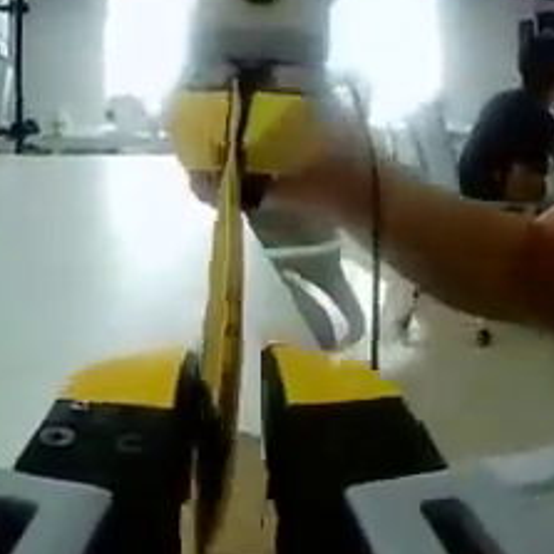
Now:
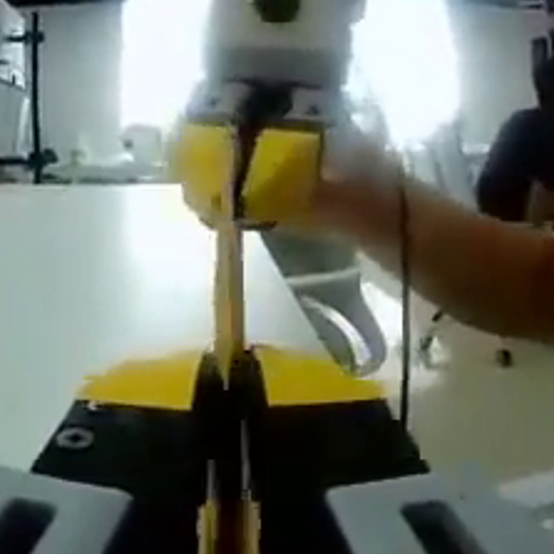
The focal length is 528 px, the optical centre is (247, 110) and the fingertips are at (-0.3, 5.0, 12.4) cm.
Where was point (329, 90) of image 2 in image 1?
[310, 68]
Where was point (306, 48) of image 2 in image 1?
[288, 29]
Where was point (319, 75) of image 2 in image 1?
[300, 54]
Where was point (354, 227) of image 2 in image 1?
[332, 204]
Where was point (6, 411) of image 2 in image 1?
out of view
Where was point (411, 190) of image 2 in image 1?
[386, 169]
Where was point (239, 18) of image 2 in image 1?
[224, 0]
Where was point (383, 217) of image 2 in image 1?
[357, 195]
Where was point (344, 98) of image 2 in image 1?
[325, 74]
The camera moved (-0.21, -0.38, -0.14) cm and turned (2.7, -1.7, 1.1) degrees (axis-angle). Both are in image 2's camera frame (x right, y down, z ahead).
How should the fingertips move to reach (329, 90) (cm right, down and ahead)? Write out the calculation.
In image 1: (310, 68)
Lens distortion: small
Without the rotation = (310, 68) rotated by (-2.7, 1.7, -1.1) degrees = (325, 91)
Parallax in x = 325 - 329 = -4 px, too small to triangulate
Depth by eye ≈ 25.5 cm
Right of the camera = (x - centre x) * depth / focal length = (329 - 247) * 25.5 / 528 = 4.0 cm
Down from the camera = (y - centre y) * depth / focal length = (90 - 110) * 25.5 / 528 = -1.0 cm
From the fingertips = (right, down, depth) - fingertips = (4.0, -1.0, 25.5) - (-0.3, 5.0, 12.4) = (4.3, -6.0, 13.1) cm
Between the fingers? no
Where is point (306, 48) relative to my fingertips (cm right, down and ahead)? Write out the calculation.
In image 1: (288, 29)
Lens distortion: small
Without the rotation = (288, 29) rotated by (-2.7, 1.7, -1.1) degrees = (302, 53)
Parallax in y = 53 - 48 = 5 px, too small to triangulate
Depth by eye ≈ 24.8 cm
Right of the camera = (x - centre x) * depth / focal length = (306 - 247) * 24.8 / 528 = 2.8 cm
Down from the camera = (y - centre y) * depth / focal length = (48 - 110) * 24.8 / 528 = -2.9 cm
From the fingertips = (right, down, depth) - fingertips = (2.8, -2.9, 24.8) - (-0.3, 5.0, 12.4) = (3.1, -7.9, 12.4) cm
Between the fingers? no
